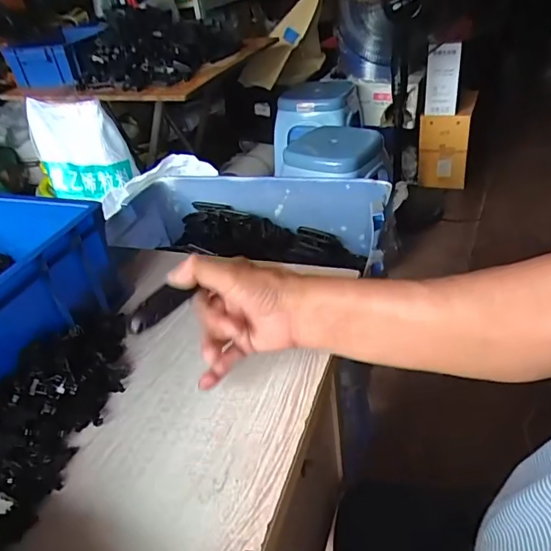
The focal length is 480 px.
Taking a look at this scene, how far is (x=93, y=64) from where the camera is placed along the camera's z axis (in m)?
1.431

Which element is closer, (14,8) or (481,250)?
(481,250)

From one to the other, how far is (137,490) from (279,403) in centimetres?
13.6

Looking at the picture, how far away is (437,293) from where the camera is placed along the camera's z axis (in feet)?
1.225

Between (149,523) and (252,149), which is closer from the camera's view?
(149,523)

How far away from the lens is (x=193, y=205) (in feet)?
3.288

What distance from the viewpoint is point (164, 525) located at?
0.358m

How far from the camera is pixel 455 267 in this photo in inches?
74.43

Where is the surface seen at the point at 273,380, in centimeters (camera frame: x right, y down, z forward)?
(-0.2, 10.0, 45.5)

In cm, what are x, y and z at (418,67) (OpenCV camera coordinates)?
(63.4, -92.4, 212.5)

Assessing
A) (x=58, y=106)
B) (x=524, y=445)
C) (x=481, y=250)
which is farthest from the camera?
(x=481, y=250)

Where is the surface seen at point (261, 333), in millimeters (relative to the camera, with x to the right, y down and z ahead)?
(-12, 50, 412)

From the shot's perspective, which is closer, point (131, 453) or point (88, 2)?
point (131, 453)

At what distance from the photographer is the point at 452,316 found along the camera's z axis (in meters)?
0.369

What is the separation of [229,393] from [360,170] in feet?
4.125

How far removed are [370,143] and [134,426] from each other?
4.722ft

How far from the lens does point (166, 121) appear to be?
198.3 centimetres

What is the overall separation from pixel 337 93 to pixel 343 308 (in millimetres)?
1684

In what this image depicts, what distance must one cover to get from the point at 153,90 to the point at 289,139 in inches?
29.19

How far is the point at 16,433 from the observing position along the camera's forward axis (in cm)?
40.7

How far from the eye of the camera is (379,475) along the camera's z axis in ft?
2.585

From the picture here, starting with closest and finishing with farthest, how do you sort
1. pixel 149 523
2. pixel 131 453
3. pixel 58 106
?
pixel 149 523
pixel 131 453
pixel 58 106

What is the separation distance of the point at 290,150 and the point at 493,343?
135.8cm
